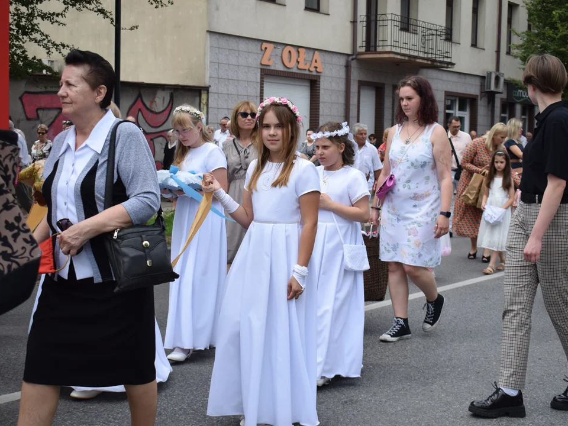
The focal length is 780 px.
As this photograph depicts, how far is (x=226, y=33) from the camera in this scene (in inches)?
785

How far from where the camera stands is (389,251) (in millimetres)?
6202

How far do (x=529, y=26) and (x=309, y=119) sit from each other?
1606 cm

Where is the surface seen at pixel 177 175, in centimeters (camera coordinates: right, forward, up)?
(-62, 454, 22)

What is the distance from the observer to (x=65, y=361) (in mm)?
3205

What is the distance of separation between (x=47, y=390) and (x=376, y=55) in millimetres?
21978

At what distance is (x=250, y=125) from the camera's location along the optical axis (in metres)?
6.75

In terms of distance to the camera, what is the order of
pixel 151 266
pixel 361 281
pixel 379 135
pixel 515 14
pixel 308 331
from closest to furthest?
pixel 151 266 < pixel 308 331 < pixel 361 281 < pixel 379 135 < pixel 515 14

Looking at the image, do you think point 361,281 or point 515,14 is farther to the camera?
point 515,14

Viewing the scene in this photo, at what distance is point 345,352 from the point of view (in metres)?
5.16

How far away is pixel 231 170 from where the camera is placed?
22.0ft

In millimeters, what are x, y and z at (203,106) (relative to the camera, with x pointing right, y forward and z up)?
(-2025, 19711, 2683)

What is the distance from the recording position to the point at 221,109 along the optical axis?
20.1 m

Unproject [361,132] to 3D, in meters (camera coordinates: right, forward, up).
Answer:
(1.22, 12.17, 1.26)

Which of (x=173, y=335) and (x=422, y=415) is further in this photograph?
(x=173, y=335)

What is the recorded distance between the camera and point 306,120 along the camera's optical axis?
75.5 feet

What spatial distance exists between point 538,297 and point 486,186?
257 cm

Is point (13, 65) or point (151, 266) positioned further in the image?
point (13, 65)

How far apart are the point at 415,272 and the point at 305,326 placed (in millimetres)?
2132

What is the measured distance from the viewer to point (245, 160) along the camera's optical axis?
664 cm

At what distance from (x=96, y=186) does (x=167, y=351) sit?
301cm

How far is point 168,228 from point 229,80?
7935mm

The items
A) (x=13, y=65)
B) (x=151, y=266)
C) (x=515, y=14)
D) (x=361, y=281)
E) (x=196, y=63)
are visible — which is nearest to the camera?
(x=151, y=266)
